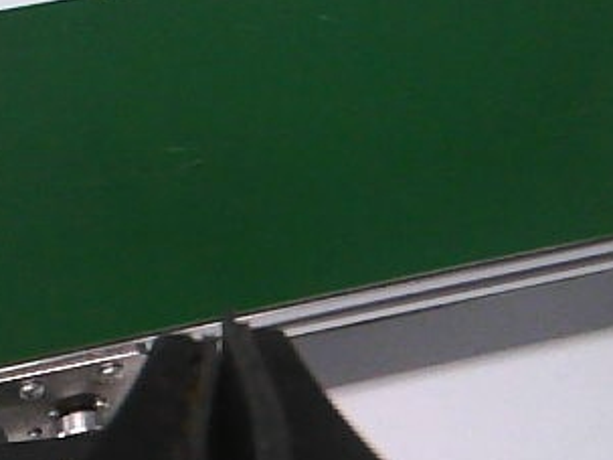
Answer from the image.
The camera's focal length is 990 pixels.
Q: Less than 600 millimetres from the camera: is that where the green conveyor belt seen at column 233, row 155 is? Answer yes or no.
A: yes
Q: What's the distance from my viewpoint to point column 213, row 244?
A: approx. 323 millimetres
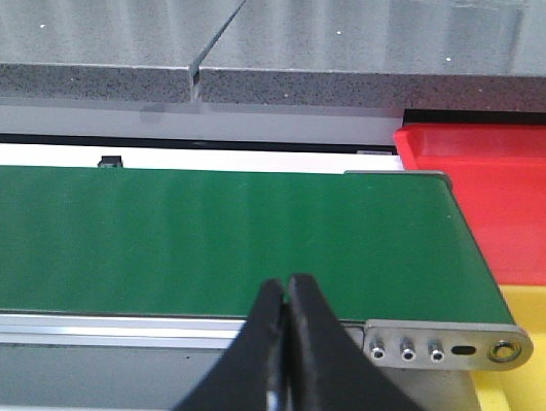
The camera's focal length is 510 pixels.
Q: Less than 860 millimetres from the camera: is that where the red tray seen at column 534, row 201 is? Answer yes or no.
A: yes
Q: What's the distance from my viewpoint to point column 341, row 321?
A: approx. 253 millimetres
